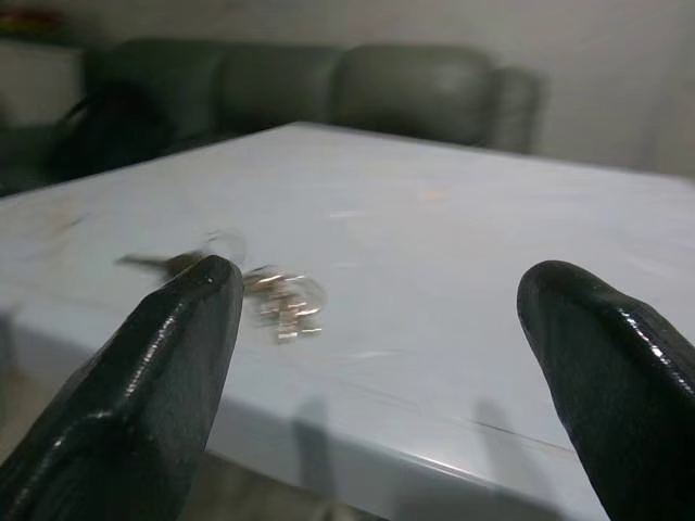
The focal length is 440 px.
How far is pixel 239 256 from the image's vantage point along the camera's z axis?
322mm

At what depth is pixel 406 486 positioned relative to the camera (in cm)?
17.0

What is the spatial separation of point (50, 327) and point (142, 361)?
0.210 m

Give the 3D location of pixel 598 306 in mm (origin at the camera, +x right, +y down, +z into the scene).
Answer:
(43, 9, 75)

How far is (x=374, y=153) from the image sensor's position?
0.768 m

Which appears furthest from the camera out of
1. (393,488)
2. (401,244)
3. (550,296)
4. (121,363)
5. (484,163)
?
(484,163)

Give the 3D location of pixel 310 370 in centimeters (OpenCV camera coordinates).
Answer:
(-1.6, 5.7, 21.3)

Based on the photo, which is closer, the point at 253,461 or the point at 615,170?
the point at 253,461

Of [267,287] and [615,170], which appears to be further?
[615,170]

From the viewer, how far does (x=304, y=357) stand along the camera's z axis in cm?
22.3

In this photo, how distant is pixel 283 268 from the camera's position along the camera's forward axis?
30.9cm

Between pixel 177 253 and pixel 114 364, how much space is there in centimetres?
27.6

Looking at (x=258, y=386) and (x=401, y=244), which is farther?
(x=401, y=244)

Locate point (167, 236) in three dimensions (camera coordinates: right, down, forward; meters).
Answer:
(-0.140, -0.013, 0.351)

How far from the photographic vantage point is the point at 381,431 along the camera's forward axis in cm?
17.9

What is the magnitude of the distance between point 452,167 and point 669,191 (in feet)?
1.095

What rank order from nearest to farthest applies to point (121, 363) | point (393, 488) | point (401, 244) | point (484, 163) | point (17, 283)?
point (121, 363), point (393, 488), point (17, 283), point (401, 244), point (484, 163)

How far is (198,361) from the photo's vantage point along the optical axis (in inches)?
2.94

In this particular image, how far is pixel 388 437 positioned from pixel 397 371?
0.045 metres

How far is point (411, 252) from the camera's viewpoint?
1.187ft

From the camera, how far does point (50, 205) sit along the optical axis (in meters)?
0.394

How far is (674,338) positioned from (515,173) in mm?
704
